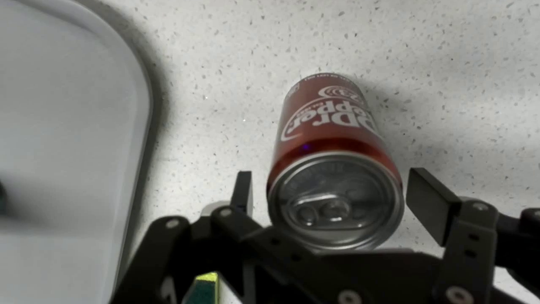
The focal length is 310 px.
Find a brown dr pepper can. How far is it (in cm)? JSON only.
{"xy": [334, 189], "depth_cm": 12.6}
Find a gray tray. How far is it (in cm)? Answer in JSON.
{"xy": [76, 99], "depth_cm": 22.5}
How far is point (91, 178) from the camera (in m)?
0.26
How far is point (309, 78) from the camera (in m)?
0.19
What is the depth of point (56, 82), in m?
0.22
